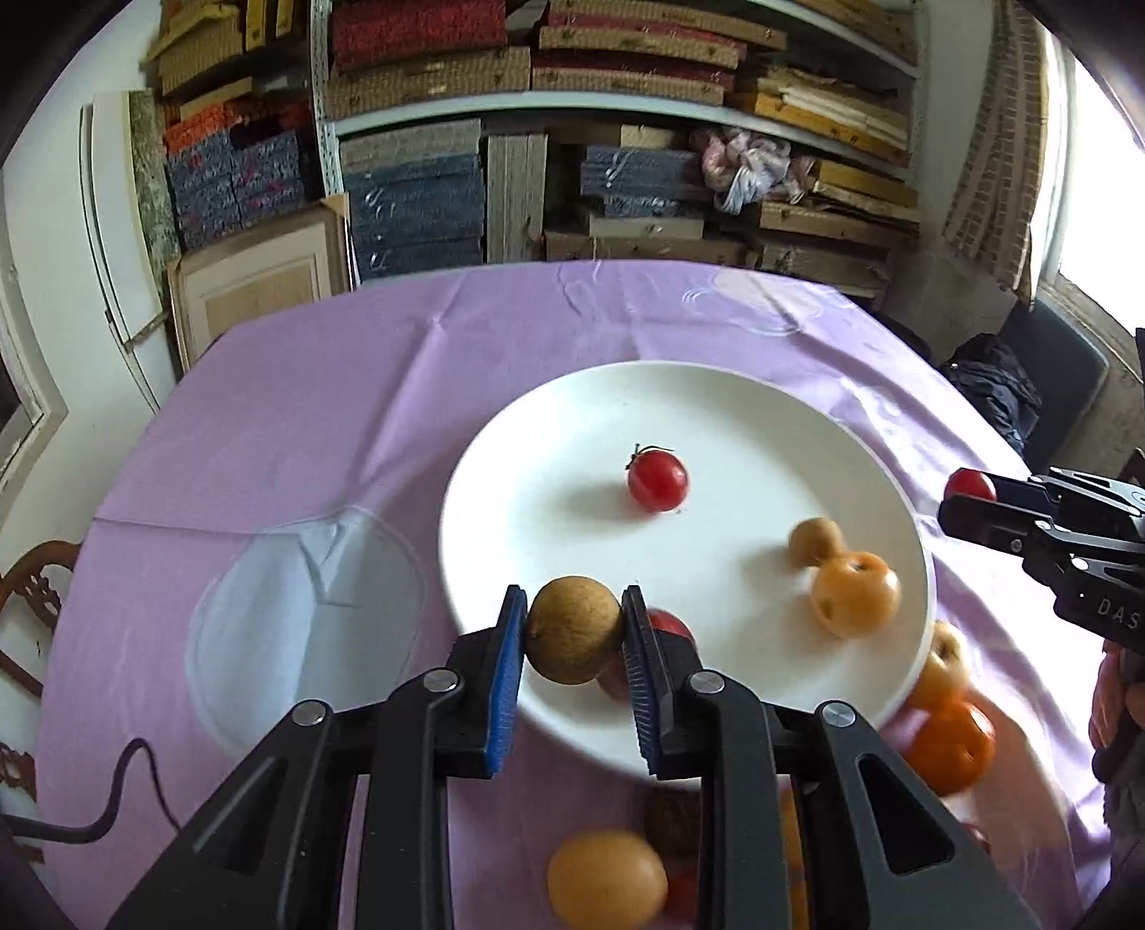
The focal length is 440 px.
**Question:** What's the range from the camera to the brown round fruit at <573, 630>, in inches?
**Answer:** 4in

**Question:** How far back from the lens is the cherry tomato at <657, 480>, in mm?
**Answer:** 222mm

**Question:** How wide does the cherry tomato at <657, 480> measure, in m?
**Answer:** 0.03m

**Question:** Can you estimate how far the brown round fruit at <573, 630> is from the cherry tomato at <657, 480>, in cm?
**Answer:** 13cm

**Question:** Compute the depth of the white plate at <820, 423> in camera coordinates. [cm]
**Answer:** 26cm

